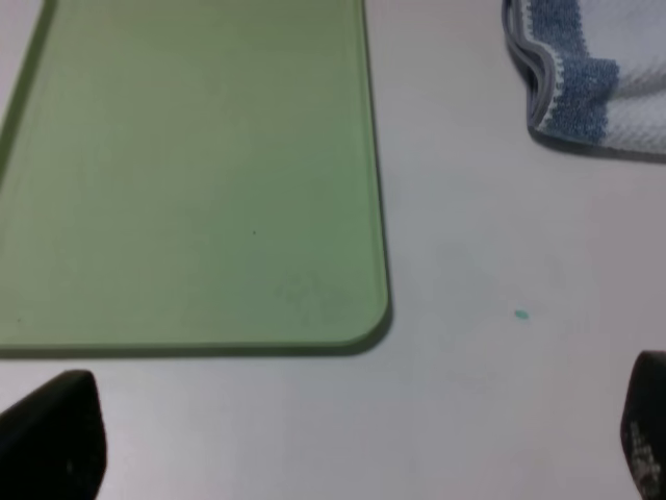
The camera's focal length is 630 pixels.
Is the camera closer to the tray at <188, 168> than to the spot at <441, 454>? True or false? False.
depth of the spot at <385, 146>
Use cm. Approximately 47.4 cm.
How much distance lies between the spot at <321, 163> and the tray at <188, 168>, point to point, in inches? Approximately 3.7 in.
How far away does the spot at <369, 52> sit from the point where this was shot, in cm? Approximately 53.0 cm.
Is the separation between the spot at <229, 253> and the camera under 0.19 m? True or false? False.
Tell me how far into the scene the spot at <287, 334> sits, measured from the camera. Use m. Approximately 0.384 m.
